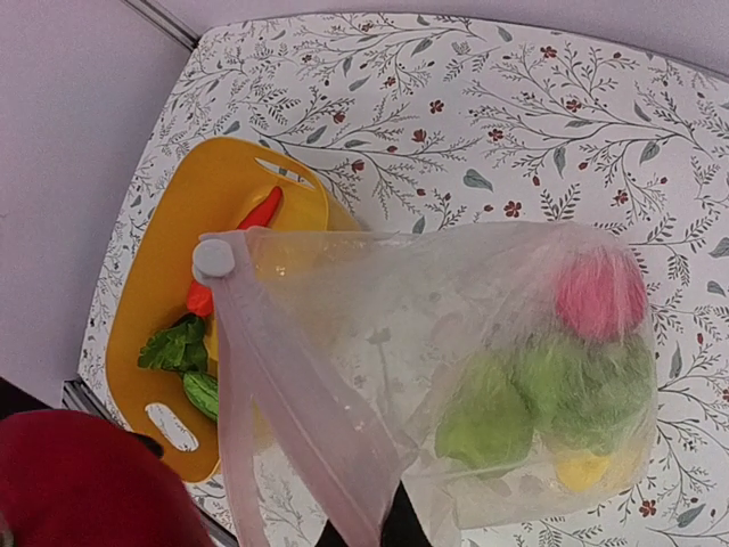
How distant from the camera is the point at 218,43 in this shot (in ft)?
1.871

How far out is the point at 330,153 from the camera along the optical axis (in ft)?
1.409

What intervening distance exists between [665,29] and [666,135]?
129 millimetres

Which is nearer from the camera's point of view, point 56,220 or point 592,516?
point 592,516

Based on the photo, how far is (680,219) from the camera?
10.85 inches

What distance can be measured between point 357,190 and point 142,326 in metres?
0.290

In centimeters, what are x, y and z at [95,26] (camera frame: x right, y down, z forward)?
(-46.6, -42.0, 46.1)

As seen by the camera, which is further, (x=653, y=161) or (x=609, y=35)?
(x=609, y=35)

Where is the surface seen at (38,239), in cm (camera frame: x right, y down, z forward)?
(-56.3, -5.4, 50.0)

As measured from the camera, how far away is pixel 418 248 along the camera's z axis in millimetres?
354

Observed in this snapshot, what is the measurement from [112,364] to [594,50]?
2.088ft

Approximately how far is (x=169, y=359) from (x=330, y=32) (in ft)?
1.557

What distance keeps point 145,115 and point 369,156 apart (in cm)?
50.6

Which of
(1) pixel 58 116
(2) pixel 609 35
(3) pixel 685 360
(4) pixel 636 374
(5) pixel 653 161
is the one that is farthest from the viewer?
(1) pixel 58 116

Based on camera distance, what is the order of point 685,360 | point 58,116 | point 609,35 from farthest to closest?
point 58,116 > point 609,35 > point 685,360

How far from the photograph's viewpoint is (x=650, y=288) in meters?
0.280

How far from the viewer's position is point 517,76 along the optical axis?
35.9cm

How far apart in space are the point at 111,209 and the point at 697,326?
873 millimetres

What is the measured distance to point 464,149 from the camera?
369 mm

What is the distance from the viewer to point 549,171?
0.333 m

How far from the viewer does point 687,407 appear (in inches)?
9.73

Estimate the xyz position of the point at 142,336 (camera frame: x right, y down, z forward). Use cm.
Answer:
(-26.2, 7.6, 40.1)

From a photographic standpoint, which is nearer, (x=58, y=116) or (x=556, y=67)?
(x=556, y=67)
